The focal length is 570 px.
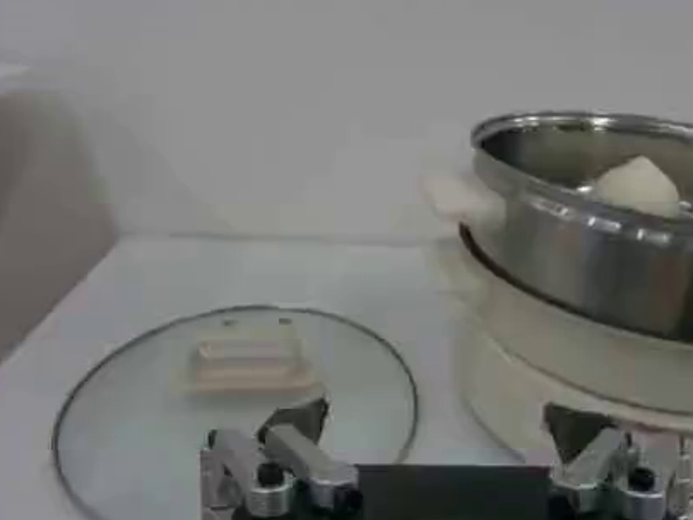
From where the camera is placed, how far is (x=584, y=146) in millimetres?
496

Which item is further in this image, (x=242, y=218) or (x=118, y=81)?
(x=242, y=218)

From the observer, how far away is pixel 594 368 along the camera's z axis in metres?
0.34

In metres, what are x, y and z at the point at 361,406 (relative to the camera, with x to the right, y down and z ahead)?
(0.014, 0.125, 0.482)

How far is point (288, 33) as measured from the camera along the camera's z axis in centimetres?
66.2

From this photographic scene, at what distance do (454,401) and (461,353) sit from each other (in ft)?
0.14

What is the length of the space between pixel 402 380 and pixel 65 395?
28.7cm

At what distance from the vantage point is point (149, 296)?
64.9 cm

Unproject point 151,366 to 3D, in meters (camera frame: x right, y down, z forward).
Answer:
(-0.174, 0.097, 0.532)

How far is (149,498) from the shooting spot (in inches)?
15.80

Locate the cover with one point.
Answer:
(236, 419)

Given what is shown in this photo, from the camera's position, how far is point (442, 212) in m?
0.37

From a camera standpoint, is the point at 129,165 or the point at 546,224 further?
the point at 129,165

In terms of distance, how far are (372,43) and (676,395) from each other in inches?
19.77

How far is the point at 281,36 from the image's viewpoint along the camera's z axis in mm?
665

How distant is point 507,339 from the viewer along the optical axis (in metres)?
0.39

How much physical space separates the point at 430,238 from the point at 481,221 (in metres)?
0.40

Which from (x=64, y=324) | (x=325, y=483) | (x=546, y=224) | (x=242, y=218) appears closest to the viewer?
(x=325, y=483)
